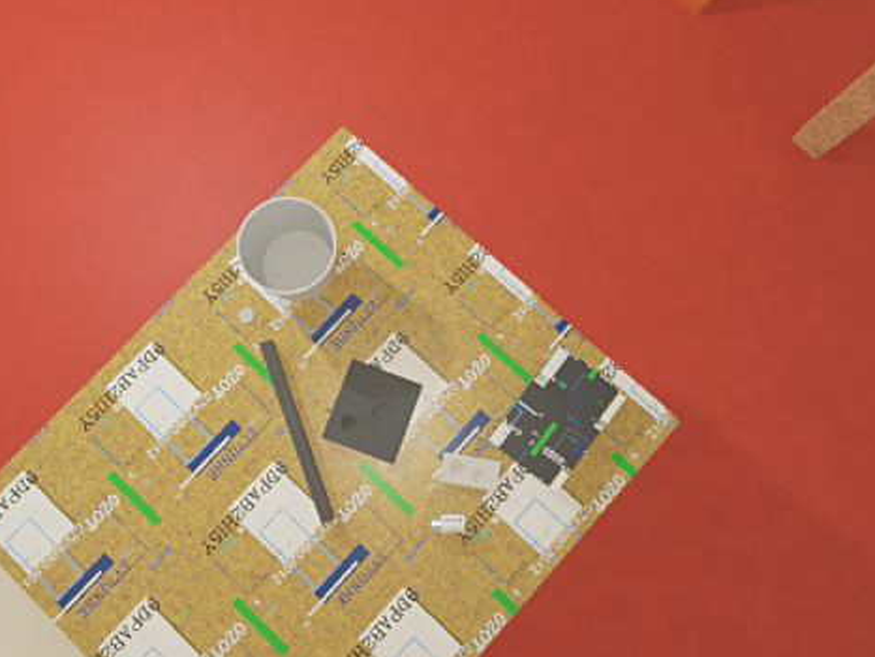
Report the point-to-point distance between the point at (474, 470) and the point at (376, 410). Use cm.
~17.5 cm.
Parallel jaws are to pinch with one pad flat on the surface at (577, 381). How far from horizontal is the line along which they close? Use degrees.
~90°.
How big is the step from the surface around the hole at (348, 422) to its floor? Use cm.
~0.7 cm.
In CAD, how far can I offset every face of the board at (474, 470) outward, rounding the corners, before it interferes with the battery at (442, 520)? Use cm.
~4.2 cm.
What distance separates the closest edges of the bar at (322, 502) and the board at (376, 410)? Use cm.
~2.2 cm.
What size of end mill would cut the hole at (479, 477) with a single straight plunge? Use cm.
~2.2 cm.
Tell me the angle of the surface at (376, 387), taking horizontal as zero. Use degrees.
~1°.
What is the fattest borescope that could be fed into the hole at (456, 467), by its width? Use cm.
~2.2 cm.
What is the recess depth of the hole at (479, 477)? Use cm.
~0.5 cm.
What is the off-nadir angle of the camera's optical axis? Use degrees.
~10°.
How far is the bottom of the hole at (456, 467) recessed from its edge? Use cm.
~0.8 cm.
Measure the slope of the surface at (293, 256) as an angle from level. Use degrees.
~0°.
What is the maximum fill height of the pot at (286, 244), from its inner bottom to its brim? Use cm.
~11.6 cm.
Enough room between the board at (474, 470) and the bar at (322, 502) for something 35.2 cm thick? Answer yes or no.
No.
